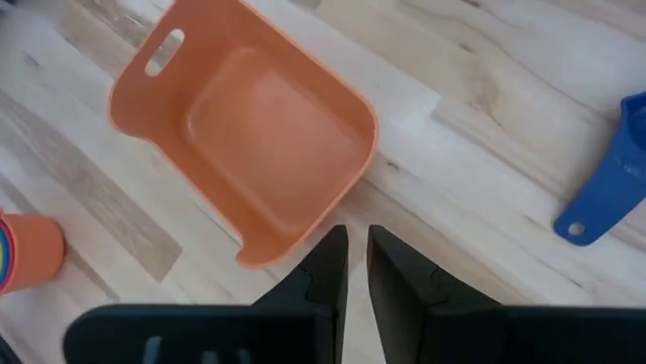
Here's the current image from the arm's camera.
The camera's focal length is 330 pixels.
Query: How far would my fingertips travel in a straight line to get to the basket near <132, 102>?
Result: 262 mm
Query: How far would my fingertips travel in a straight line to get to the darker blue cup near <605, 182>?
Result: 231 mm
